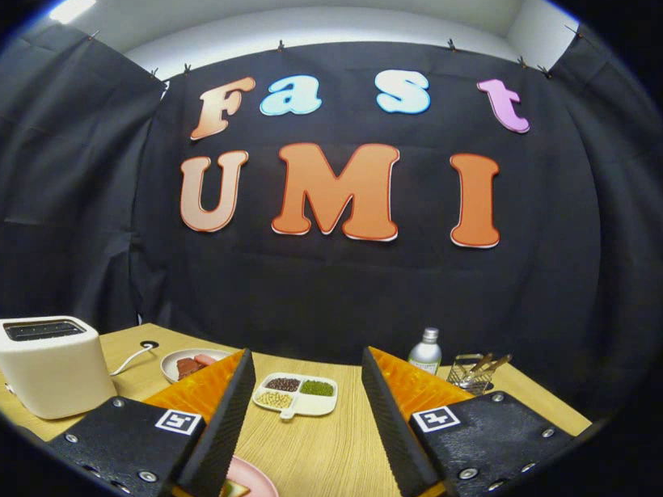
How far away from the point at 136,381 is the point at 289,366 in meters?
0.357

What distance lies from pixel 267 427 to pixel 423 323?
1.663 feet

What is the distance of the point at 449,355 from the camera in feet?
2.138

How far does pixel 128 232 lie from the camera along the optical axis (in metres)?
0.901

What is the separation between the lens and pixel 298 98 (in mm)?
814

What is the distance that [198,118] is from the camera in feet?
3.004

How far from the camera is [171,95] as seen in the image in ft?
3.154

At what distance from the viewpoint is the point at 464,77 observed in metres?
0.691

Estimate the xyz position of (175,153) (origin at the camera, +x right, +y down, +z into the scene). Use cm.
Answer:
(-66.1, -46.7, 92.5)

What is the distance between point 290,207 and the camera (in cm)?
78.0

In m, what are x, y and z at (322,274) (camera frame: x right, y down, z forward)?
(-0.026, 0.084, 0.749)

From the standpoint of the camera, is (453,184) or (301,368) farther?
(453,184)

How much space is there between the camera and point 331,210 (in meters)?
0.750

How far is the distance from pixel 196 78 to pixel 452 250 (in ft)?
4.752

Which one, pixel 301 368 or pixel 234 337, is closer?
pixel 301 368

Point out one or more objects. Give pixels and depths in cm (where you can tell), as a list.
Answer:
- bottle (425, 350): 38.2 cm
- wire basket (477, 372)
- wooden table (325, 452)
- white toaster (48, 364)
- pink plate (261, 495)

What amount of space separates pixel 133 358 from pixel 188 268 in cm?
50.4

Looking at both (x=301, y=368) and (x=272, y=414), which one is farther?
(x=301, y=368)
